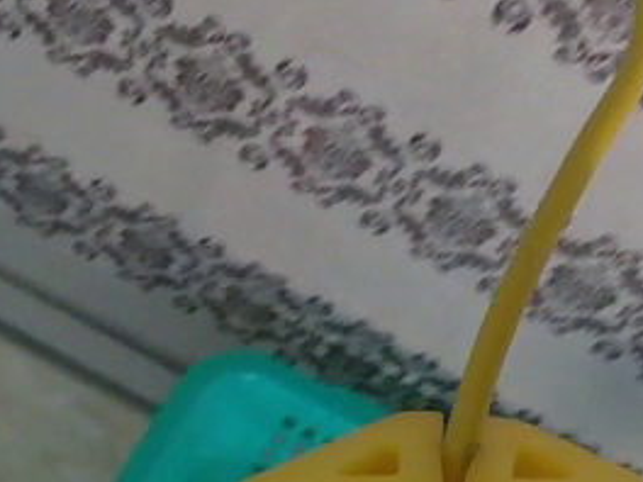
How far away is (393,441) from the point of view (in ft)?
0.28

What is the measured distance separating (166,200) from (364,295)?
0.10 m

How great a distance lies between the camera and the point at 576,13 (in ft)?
1.01

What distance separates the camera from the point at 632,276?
1.274 ft

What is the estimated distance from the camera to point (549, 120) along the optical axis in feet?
1.13

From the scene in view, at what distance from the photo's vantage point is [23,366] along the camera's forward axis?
53.8 centimetres

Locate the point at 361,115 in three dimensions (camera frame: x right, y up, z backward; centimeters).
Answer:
(1.6, 5.0, -38.0)

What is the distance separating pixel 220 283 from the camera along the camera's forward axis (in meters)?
0.50

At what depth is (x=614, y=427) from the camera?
0.47 metres

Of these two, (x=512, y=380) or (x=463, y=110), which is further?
(x=512, y=380)

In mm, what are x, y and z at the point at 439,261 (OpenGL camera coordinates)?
(53, -9, -428)

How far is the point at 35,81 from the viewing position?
440mm

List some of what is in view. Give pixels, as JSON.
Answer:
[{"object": "yellow cable", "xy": [517, 278]}]

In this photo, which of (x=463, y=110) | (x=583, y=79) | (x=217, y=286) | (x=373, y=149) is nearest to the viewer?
(x=583, y=79)

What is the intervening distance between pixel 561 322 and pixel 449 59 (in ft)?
0.48

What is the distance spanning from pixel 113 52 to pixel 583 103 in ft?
0.65

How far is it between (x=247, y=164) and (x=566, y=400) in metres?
0.19
